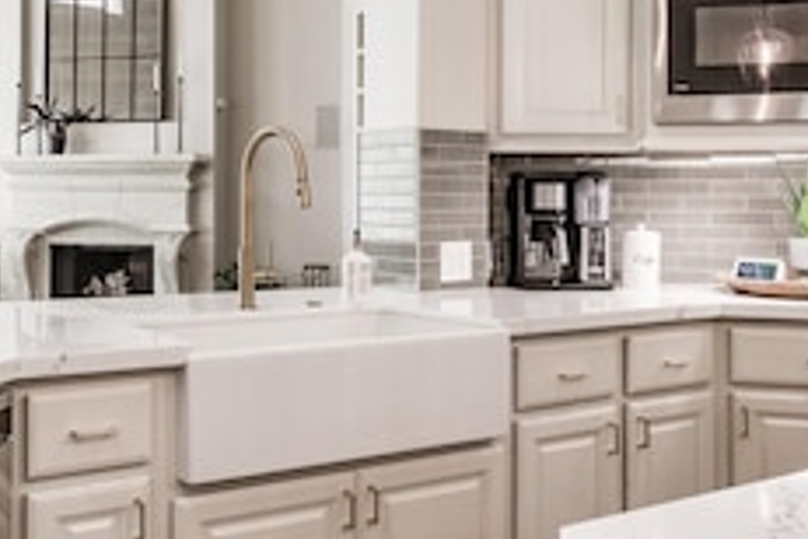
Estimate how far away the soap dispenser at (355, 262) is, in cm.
286.8
